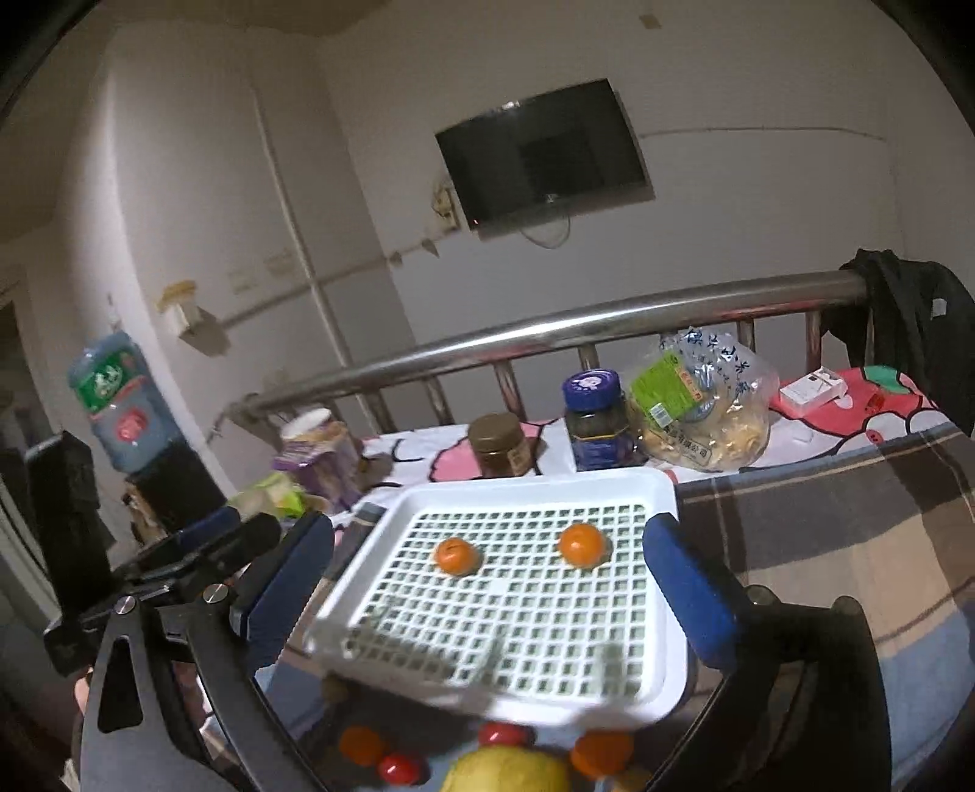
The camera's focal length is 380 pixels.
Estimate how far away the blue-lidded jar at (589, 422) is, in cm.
40.5
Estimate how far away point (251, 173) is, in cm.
97.7
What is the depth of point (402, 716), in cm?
21.9
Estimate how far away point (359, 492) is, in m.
0.548
